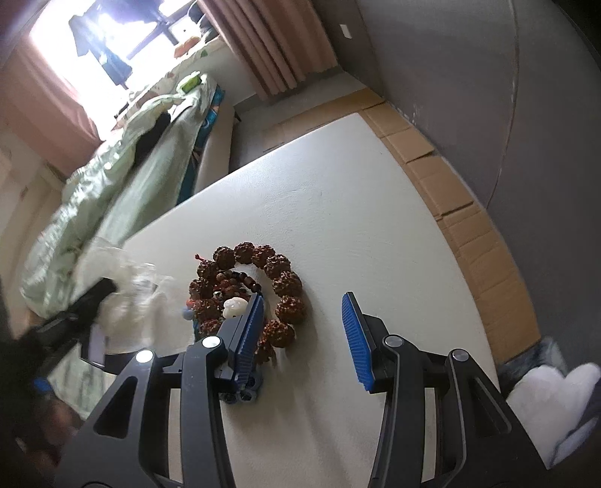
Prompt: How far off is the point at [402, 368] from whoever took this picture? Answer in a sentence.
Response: In this image, the depth of the point at [402, 368] is roughly 63mm.

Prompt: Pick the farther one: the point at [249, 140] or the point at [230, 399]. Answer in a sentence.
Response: Checking the point at [249, 140] against the point at [230, 399], the farther from the camera turns out to be the point at [249, 140].

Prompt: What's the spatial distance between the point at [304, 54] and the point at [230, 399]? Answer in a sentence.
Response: Going straight from the point at [304, 54] to the point at [230, 399] covers 1662mm.

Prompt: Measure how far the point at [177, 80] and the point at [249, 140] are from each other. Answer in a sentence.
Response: The segment joining the point at [177, 80] and the point at [249, 140] has a length of 795mm.

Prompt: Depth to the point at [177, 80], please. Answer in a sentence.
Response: In camera coordinates, the point at [177, 80] has a depth of 1167mm.

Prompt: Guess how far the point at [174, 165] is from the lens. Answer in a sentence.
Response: The point at [174, 165] sits 572mm from the camera.

